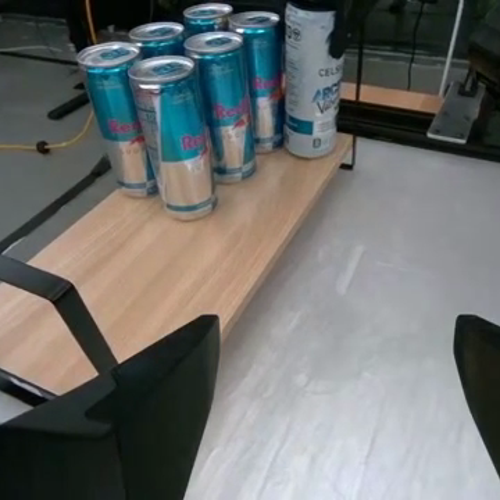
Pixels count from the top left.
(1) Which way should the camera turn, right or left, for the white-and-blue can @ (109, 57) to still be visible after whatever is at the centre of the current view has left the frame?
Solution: Left
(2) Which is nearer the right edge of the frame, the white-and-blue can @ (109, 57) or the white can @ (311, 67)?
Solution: The white can
